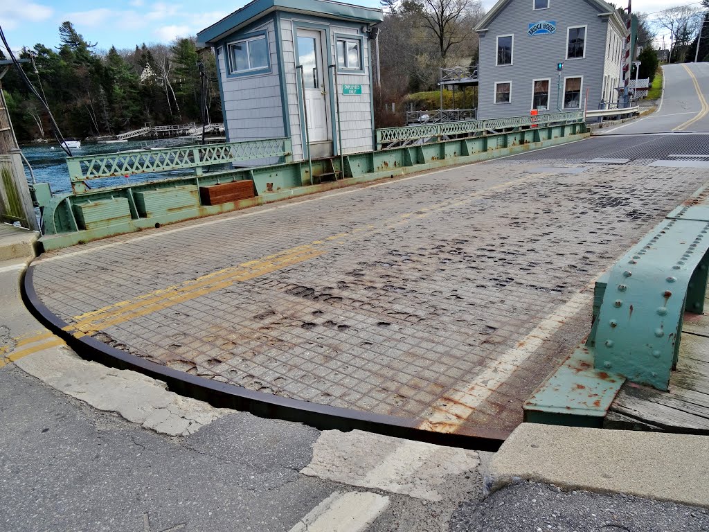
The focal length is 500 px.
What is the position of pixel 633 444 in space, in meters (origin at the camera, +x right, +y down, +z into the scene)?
(1.27, 0.81, 2.26)

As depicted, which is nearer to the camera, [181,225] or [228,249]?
[228,249]

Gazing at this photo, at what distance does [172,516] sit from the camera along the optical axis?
2.30m

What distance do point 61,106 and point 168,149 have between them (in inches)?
2899

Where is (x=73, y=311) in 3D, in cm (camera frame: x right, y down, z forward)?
(-293, 47, 516)

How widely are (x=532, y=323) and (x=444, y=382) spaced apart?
1.33 metres

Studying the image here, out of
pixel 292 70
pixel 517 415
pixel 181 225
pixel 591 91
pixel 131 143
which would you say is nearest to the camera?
pixel 517 415

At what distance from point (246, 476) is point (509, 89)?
3982 centimetres

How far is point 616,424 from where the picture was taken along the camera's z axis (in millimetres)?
2439

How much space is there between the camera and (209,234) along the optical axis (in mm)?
8562

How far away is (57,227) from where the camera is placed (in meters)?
8.23

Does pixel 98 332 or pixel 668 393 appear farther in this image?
pixel 98 332

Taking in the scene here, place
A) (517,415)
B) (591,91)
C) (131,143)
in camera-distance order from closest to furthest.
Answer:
(517,415), (591,91), (131,143)

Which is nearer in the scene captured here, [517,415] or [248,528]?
[248,528]

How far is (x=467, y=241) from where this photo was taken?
23.3 feet

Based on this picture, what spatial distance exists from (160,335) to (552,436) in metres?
3.38

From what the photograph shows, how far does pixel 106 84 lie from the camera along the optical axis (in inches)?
2832

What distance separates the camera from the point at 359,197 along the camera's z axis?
37.4 ft

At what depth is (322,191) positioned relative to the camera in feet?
40.8

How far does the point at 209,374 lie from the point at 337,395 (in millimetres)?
1030

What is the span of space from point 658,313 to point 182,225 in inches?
334

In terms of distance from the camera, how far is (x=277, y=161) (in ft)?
43.2

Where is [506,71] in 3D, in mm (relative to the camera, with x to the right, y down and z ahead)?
(11491, -14684, 37438)
